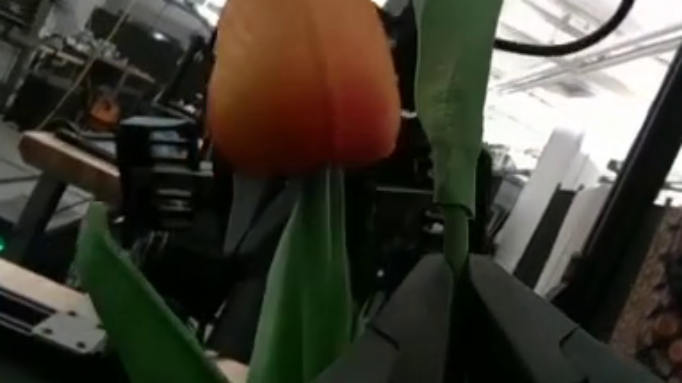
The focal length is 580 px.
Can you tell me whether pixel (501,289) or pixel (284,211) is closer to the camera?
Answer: Pixel (501,289)
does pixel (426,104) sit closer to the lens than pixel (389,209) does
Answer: Yes
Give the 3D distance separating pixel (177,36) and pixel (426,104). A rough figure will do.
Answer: 574 cm
